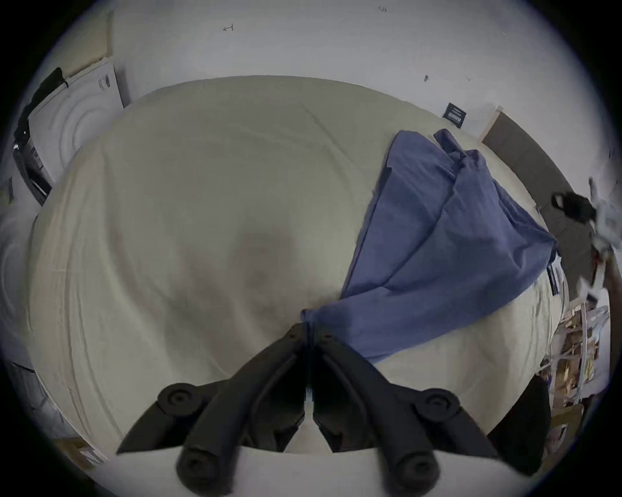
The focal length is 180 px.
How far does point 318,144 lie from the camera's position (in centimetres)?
22.4

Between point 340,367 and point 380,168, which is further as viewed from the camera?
point 380,168

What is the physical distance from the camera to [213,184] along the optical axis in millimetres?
163

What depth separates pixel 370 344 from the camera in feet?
0.48

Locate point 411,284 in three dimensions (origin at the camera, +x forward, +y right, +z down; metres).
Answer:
(0.169, 0.103, 0.037)

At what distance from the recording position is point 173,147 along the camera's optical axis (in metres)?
0.19

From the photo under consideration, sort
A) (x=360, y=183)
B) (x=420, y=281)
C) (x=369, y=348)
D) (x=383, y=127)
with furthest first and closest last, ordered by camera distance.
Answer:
(x=383, y=127), (x=360, y=183), (x=420, y=281), (x=369, y=348)

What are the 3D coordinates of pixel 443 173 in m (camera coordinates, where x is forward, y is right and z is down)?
(0.250, 0.231, -0.132)

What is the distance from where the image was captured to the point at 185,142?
0.649 feet

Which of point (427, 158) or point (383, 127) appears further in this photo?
point (383, 127)

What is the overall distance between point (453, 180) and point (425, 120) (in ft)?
1.50

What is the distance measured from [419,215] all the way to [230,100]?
45.3 centimetres

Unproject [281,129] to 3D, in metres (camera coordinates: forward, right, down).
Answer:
(0.234, -0.044, -0.178)

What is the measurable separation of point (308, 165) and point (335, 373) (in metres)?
0.20

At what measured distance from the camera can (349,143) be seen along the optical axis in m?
0.24

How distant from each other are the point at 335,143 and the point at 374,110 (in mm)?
301

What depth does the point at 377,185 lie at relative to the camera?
0.20 metres

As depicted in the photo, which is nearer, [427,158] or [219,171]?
[219,171]

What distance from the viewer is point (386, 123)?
1.105 feet

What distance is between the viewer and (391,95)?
647 mm

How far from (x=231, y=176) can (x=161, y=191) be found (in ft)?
0.27

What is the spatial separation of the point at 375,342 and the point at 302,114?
367 millimetres

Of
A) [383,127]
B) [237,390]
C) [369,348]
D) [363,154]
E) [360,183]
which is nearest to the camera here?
[237,390]
